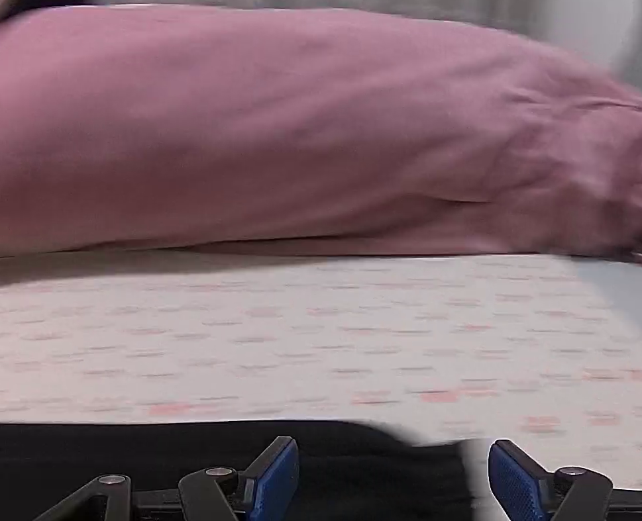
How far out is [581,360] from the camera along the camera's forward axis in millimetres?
307

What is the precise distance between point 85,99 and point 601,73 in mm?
631

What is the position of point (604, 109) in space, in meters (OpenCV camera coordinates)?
(0.328, -0.194, 0.502)

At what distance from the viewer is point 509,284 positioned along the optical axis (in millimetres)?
407

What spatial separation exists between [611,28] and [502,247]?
154.9 cm

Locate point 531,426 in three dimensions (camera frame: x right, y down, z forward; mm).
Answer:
(118, 93, 249)

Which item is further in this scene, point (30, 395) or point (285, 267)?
point (285, 267)

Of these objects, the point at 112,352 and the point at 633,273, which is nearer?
the point at 112,352

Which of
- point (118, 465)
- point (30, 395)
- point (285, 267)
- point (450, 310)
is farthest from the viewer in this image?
point (285, 267)

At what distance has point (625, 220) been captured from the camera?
0.49 m

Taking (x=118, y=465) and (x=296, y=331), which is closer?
(x=118, y=465)

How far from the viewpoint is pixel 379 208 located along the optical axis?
0.46 metres

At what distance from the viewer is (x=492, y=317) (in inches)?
14.08

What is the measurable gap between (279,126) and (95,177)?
16.6cm

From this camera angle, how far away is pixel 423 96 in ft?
1.49

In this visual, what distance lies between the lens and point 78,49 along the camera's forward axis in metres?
0.45

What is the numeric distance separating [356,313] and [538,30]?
7.025 ft

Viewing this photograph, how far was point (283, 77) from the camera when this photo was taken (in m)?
0.43

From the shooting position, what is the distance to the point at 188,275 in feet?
1.33

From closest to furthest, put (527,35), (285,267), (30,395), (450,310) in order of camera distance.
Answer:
(30,395) → (450,310) → (285,267) → (527,35)

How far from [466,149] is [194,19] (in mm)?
326

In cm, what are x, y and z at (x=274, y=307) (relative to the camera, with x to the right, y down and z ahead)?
(-3.5, 3.4, 36.4)

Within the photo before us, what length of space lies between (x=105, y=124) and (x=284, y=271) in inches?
8.17
